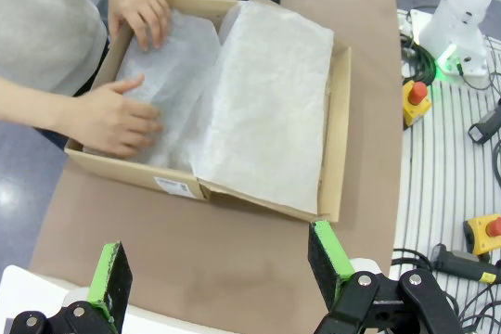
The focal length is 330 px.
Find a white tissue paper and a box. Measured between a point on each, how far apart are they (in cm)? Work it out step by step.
White tissue paper: at (251, 141), depth ≈ 49.5 cm
Box: at (165, 180), depth ≈ 47.7 cm
Offset in the image plane ≈ 13.8 cm
Depth offset = 49.5 - 47.7 = 1.8 cm
Distance = √(offset in the image plane² + depth offset²) = √(13.8² + 1.8²) = 13.9 cm
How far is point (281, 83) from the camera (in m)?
0.540
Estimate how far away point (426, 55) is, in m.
0.694
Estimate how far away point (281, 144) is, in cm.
51.7
